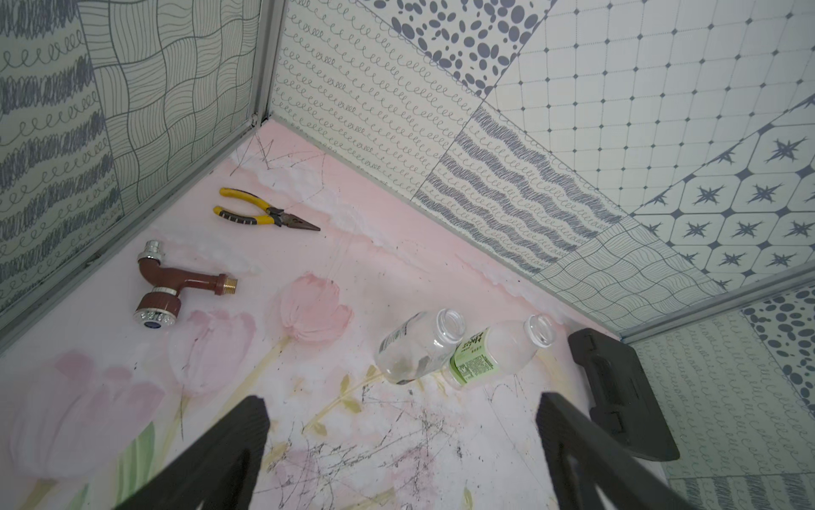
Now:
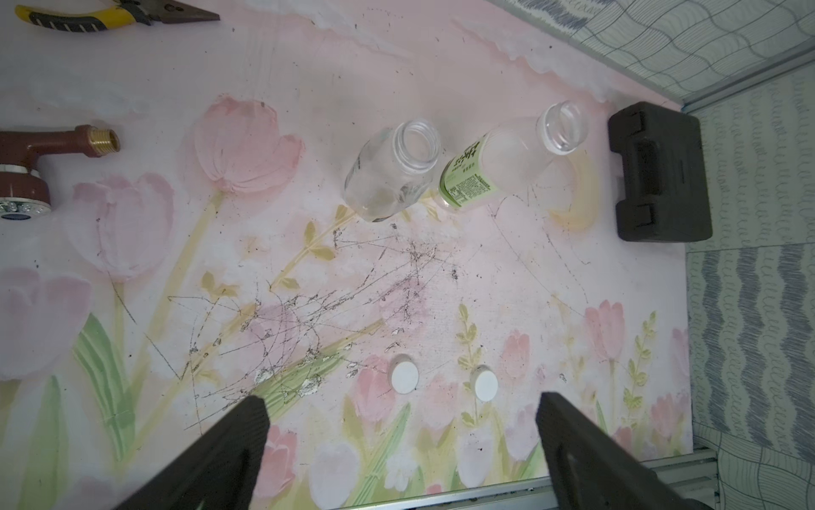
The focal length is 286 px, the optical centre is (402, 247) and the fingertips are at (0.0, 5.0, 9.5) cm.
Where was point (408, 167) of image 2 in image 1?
[446, 338]
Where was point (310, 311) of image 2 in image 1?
[331, 463]
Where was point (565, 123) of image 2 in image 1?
[542, 328]
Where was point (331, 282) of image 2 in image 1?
[354, 436]
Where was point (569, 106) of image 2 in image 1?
[542, 317]
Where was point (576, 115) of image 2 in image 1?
[548, 324]
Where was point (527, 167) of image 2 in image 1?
[518, 356]
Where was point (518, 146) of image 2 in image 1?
[510, 340]
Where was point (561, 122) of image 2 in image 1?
[539, 327]
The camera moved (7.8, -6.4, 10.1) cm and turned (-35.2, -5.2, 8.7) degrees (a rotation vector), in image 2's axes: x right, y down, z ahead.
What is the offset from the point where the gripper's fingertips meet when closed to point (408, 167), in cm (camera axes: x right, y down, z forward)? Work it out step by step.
Match in image 1: (446, 338)
Lens distortion: small
Corrected for the turn = (446, 338) rotated by (35.2, 5.2, -8.7) degrees = (474, 147)
Shift in x = 474 - 408 = 66 px
Pixels from centre = 474 - 402 = 72 px
Depth = (focal length × move right - pixels from centre × move ahead) / shift = (286 × 7.8 - 72 × 10.1) / 66 = (2230.8 - 727.2) / 66 = 1503.6 / 66 = 22.8 cm
Right of the camera ≈ 0.5 cm
Down from the camera ≈ -5.9 cm
From the fingertips = (right, down, depth) - fingertips = (0.5, -5.9, 22.8) - (0.0, 5.0, 9.5) = (0.5, -10.9, 13.3) cm
Would the fingertips close on that exact spot? no
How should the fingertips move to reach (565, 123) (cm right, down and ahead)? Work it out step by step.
Match in image 1: (542, 328)
Lens distortion: small, but non-square pixels can throw off triangulation
Estimated depth ≈ 23.6 cm
Right of the camera ≈ 13.5 cm
Down from the camera ≈ -9.6 cm
From the fingertips = (right, down, depth) - fingertips = (13.5, -9.6, 23.6) - (0.0, 5.0, 9.5) = (13.5, -14.6, 14.1) cm
Would the fingertips close on that exact spot? no
